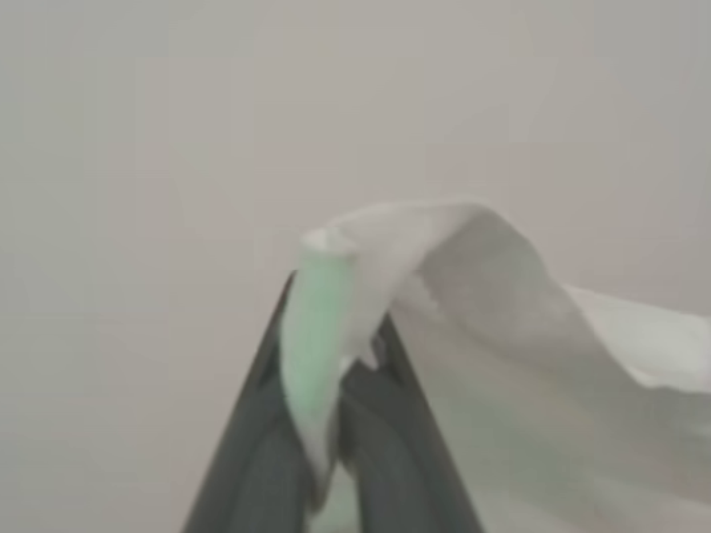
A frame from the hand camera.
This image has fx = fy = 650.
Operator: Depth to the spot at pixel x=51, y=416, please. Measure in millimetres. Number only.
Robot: 295
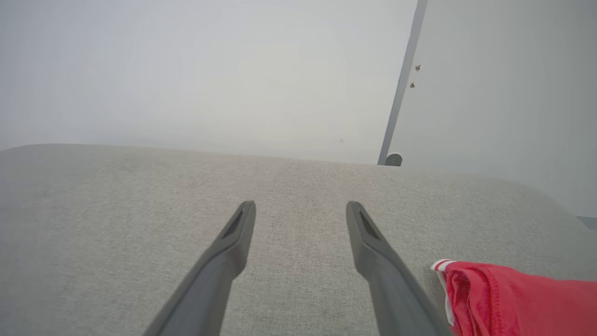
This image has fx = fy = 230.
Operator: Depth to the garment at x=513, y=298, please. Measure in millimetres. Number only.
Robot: 159
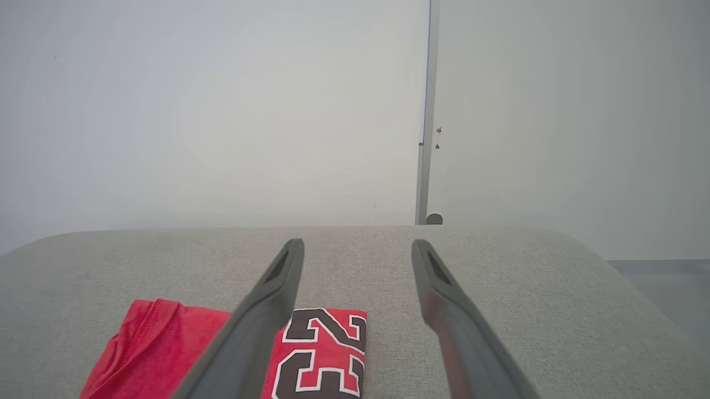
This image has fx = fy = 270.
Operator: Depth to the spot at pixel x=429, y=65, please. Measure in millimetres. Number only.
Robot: 543
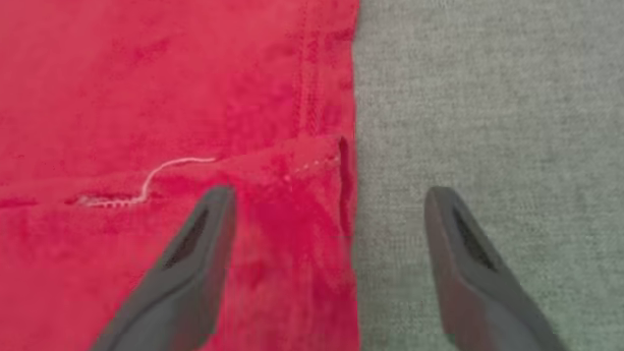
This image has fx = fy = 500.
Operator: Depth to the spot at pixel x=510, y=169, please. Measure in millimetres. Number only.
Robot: 139
